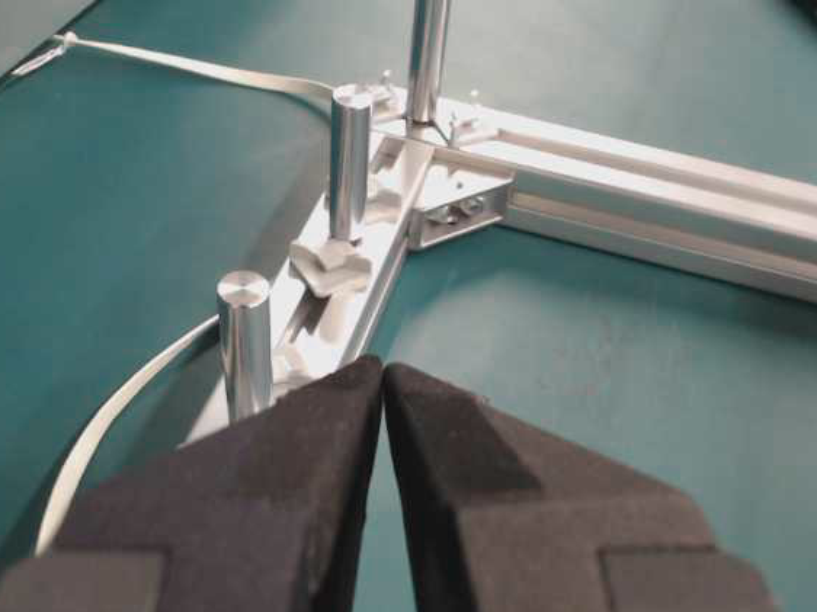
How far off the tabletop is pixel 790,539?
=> It's 0.0 inches up.
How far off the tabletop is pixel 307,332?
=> It's 1.0 inches up.
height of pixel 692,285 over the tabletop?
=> It's 0.0 inches up.
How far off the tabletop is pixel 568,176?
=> Its height is 1.2 inches.
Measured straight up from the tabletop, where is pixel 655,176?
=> Its height is 1.1 inches.
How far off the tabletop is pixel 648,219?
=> It's 0.7 inches up.
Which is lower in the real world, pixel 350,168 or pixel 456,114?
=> It's pixel 456,114.
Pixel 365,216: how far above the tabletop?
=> It's 1.4 inches up.
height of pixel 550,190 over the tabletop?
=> It's 0.8 inches up.
